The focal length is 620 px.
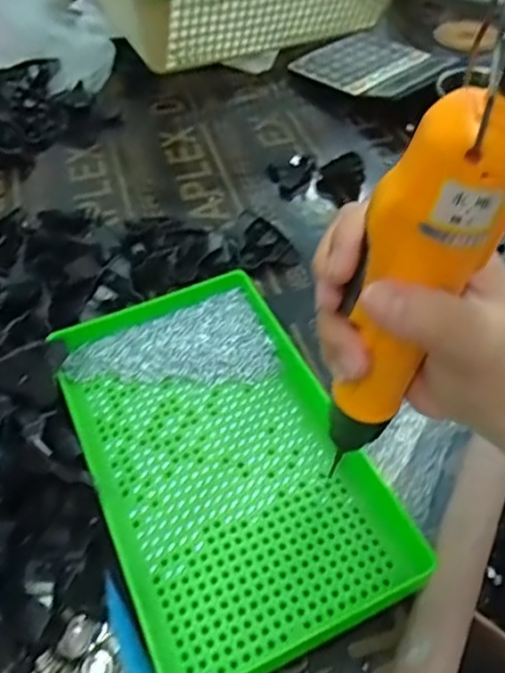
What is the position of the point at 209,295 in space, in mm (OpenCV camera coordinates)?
(-31, -31, 457)

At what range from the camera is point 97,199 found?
568mm

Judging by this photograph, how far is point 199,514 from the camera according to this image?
370 mm

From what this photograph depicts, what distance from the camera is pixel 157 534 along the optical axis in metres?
0.364

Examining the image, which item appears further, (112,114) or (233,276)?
(112,114)

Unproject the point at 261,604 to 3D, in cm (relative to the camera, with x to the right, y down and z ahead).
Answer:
(0.5, 14.4, 33.9)

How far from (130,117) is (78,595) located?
50.4 centimetres

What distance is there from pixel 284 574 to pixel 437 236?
0.223 metres

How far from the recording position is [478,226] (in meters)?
0.196

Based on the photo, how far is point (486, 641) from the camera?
0.692 m

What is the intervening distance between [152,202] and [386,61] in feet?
1.071

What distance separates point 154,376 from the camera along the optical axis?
16.90 inches

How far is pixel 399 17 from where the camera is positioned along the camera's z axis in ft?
2.666

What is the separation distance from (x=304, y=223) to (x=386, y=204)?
0.334 meters

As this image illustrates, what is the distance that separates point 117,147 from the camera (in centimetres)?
62.0

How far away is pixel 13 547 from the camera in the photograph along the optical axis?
33.4 cm

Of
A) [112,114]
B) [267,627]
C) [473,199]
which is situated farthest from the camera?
[112,114]

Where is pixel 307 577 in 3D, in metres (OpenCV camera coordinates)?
(0.030, 0.132, 0.348)

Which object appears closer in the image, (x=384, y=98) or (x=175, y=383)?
(x=175, y=383)

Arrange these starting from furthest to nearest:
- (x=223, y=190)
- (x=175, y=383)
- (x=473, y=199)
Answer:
1. (x=223, y=190)
2. (x=175, y=383)
3. (x=473, y=199)

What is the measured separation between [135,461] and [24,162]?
1.169 feet

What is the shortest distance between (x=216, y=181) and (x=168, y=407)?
10.22 inches

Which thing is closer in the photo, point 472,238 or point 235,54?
point 472,238
